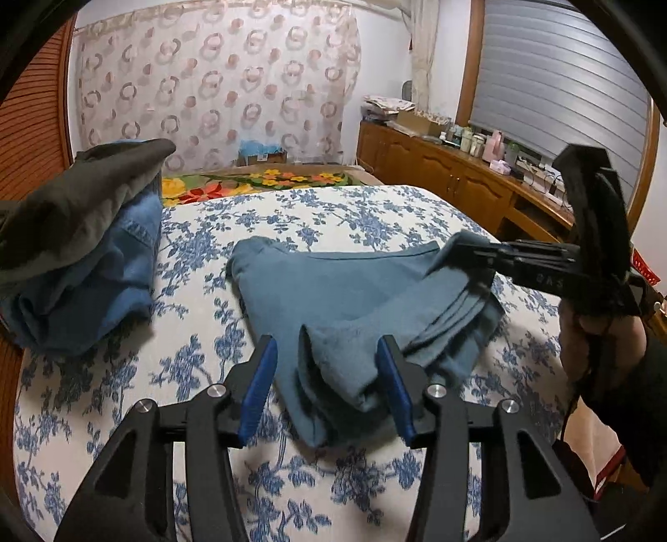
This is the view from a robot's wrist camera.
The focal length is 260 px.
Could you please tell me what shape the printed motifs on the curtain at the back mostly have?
Mostly rings and ovals
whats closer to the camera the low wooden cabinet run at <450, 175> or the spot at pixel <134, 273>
spot at pixel <134, 273>
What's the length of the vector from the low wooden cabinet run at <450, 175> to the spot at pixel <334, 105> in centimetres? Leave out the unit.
112.9
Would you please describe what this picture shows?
A gripper with blue-tipped jaws faces a crumpled blue-grey cloth on a surface covered in blue and white floral fabric, while a hand at the right holds another gripper device touching the cloth, with a pile of folded fabric at the left and wooden cabinets behind.
